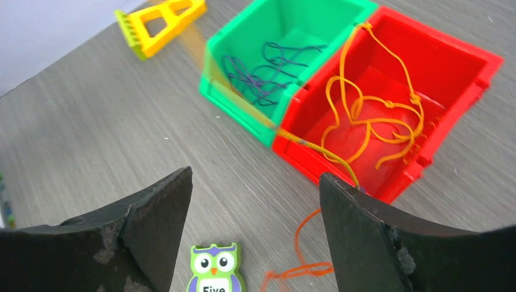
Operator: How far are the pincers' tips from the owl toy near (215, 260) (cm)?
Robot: It's 14.7 cm.
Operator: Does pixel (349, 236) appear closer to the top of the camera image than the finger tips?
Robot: No.
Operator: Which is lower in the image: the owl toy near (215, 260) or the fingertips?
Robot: In the image, the owl toy near (215, 260) appears lower than the fingertips.
